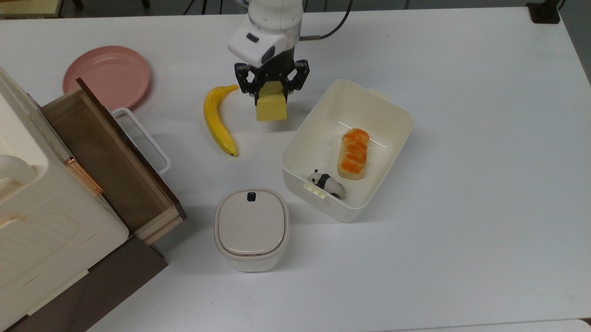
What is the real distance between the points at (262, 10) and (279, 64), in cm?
11.3
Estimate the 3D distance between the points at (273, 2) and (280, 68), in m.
0.142
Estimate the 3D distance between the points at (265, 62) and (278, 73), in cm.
5.4
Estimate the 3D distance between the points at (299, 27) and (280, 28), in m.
0.047
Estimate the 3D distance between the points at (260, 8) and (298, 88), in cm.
21.6
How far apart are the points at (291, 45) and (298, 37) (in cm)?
1.8
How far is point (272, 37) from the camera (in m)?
0.642
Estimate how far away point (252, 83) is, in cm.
80.5
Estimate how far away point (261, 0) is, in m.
0.601
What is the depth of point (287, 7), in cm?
61.1
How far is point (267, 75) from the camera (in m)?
0.758
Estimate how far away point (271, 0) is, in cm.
59.5
